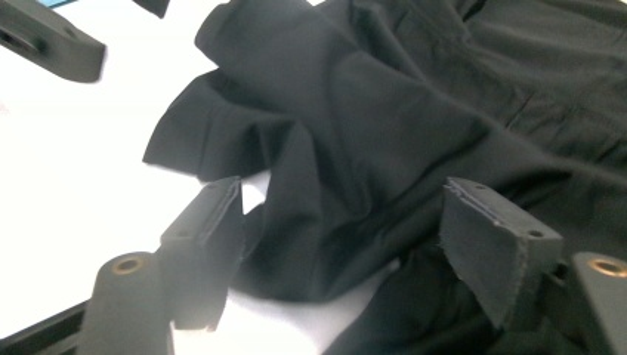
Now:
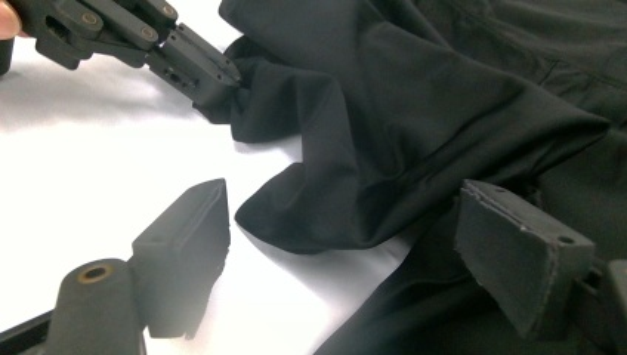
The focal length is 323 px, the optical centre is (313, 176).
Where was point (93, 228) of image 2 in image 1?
[58, 270]
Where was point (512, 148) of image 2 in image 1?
hidden
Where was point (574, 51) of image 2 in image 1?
[552, 79]
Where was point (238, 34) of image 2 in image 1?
[213, 66]
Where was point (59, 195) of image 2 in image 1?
[27, 235]
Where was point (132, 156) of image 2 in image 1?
[102, 193]
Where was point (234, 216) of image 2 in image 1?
hidden
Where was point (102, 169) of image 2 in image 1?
[72, 207]
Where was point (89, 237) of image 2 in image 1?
[53, 280]
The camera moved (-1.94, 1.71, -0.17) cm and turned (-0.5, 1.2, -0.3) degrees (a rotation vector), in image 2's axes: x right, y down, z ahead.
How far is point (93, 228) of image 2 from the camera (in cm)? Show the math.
Same point in image 1: (58, 270)
Lens distortion: small
With the camera's turn undone = (58, 270) rotated by (0.5, -1.2, 0.3) degrees = (47, 267)
Disparity in x = 47 − 93 = -46 px
Pixels from centre = 47 − 313 = -266 px
Depth = (focal length × move right − pixels from centre × move ahead) ÷ disparity = (323 × (-1.94) − (-266) × (-0.17)) ÷ (-46) = (-626.62 − 45.22) ÷ (-46) = -671.84 ÷ (-46) = 14.6 cm
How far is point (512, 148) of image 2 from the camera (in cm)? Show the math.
Same point in image 1: hidden, so can't triangulate
Estimated depth ≈ 11.0 cm
